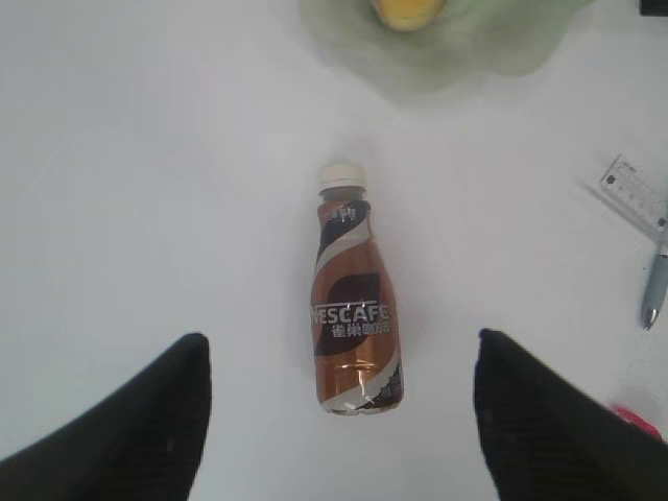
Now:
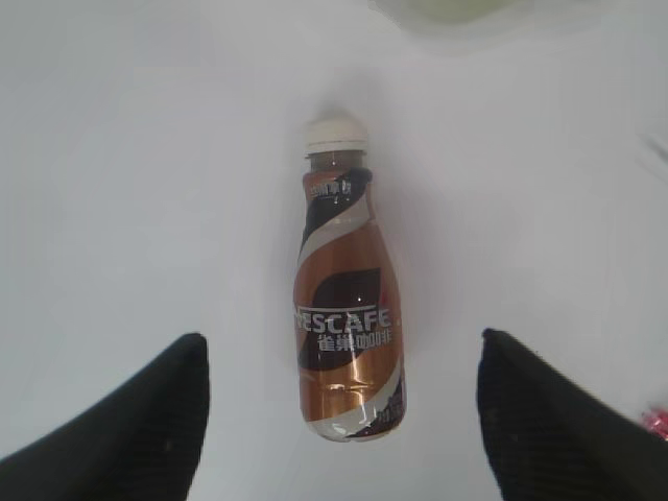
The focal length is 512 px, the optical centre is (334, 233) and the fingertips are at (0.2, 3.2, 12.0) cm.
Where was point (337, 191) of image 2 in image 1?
[344, 215]
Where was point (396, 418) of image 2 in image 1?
[396, 394]
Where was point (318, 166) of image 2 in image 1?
[329, 198]
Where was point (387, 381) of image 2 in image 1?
[388, 364]
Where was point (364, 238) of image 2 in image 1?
[366, 251]
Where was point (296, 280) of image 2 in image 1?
[313, 286]
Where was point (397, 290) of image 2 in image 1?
[393, 294]
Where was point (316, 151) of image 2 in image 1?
[327, 187]
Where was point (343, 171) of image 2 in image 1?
[349, 201]
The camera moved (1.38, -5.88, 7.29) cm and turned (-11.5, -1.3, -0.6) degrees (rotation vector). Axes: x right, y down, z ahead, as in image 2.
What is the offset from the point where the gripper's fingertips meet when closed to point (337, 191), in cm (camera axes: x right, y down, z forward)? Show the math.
Same point in image 1: (344, 215)
Lens distortion: small
Without the rotation = (344, 215) rotated by (11.5, 1.3, 0.6) degrees = (357, 110)
Parallax in y = 110 − 191 = -81 px
Pixels from centre = 110 − 233 = -123 px
Depth = (focal length × move down − pixels from centre × move ahead) ÷ parallax = (512 × (-5.88) − (-123) × 7.29) ÷ (-81) = (-3010.56 − (-896.67)) ÷ (-81) = -2113.89 ÷ (-81) = 26.1 cm
Right of the camera = (x − centre x) × depth ÷ focal length = (337 − 334) × 26.1 ÷ 512 = 0.2 cm
Down from the camera = (y − centre y) × depth ÷ focal length = (191 − 233) × 26.1 ÷ 512 = -2.1 cm
Offset = (right, down, depth) − fingertips = (0.2, -2.1, 26.1) − (0.2, 3.2, 12.0) = (0.0, -5.3, 14.1) cm
Between the fingers? no
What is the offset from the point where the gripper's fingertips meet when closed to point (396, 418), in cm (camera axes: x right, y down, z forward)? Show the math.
Same point in image 1: (396, 394)
Lens distortion: small
Without the rotation = (396, 394) rotated by (11.5, 1.3, 0.6) degrees = (404, 287)
Parallax in y = 287 − 418 = -131 px
Pixels from centre = 287 − 233 = 54 px
Depth = (focal length × move down − pixels from centre × move ahead) ÷ parallax = (512 × (-5.88) − 54 × 7.29) ÷ (-131) = (-3010.56 − 393.66) ÷ (-131) = -3404.22 ÷ (-131) = 26.0 cm
Right of the camera = (x − centre x) × depth ÷ focal length = (396 − 334) × 26.0 ÷ 512 = 3.1 cm
Down from the camera = (y − centre y) × depth ÷ focal length = (418 − 233) × 26.0 ÷ 512 = 9.4 cm
Offset = (right, down, depth) − fingertips = (3.1, 9.4, 26.0) − (0.2, 3.2, 12.0) = (2.9, 6.2, 14.0) cm
Between the fingers? no
